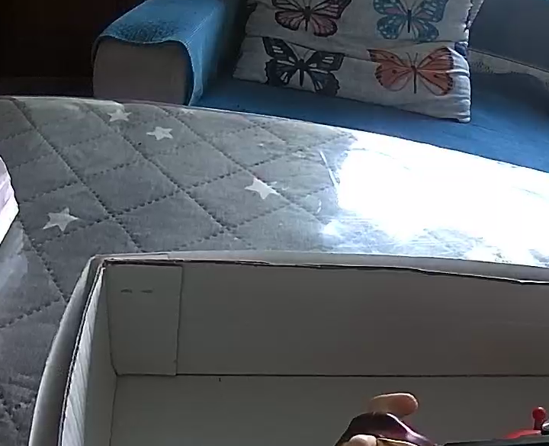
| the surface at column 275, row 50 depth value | 1.406m |
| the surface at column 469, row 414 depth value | 0.249m |
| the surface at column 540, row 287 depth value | 0.237m |
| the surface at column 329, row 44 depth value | 1.401m |
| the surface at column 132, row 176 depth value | 0.394m |
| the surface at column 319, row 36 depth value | 1.408m |
